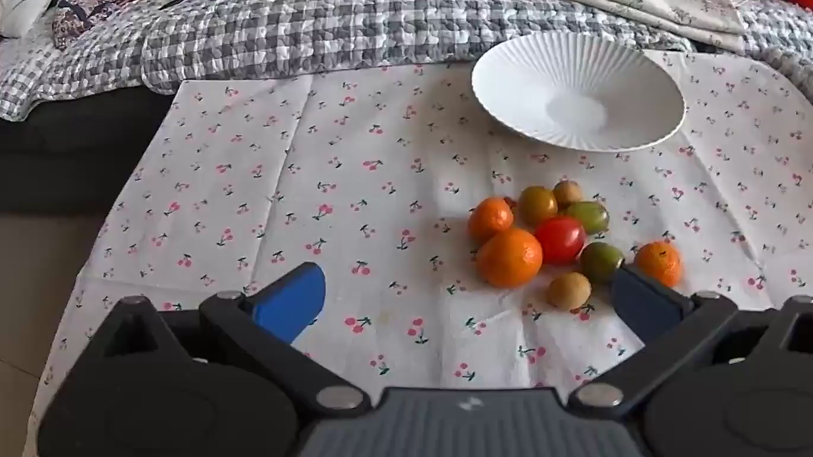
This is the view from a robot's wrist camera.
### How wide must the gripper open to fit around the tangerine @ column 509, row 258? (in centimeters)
4.4 cm wide.

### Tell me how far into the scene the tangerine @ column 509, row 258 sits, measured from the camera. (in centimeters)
Its depth is about 28.6 cm.

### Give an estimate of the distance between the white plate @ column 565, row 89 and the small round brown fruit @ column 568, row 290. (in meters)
Just about 0.260 m.

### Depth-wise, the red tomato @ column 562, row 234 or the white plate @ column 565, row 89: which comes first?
Going with the red tomato.

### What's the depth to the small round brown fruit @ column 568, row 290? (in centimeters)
It's roughly 27.9 cm from the lens.

